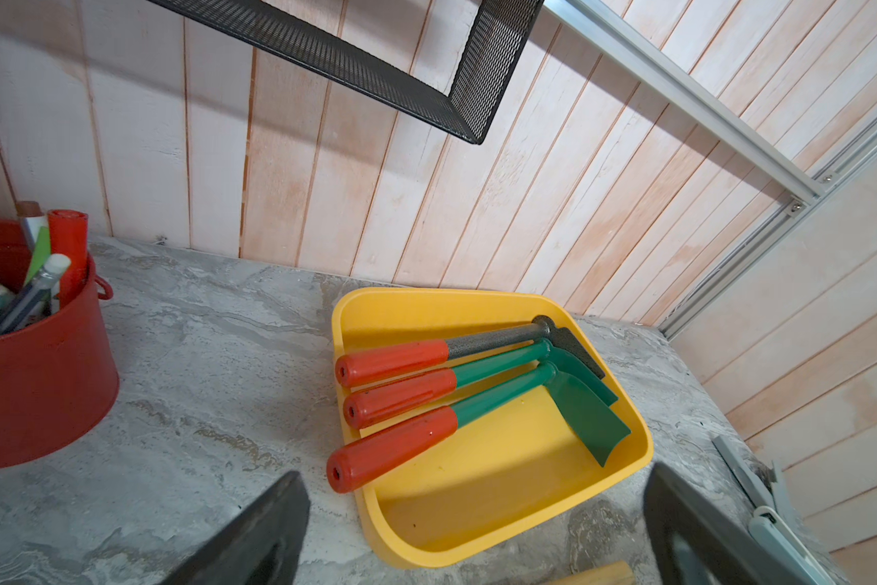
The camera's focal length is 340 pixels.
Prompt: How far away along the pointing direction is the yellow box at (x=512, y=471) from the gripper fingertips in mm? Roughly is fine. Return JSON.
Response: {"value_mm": 185}

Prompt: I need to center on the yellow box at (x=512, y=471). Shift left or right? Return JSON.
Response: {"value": "right"}

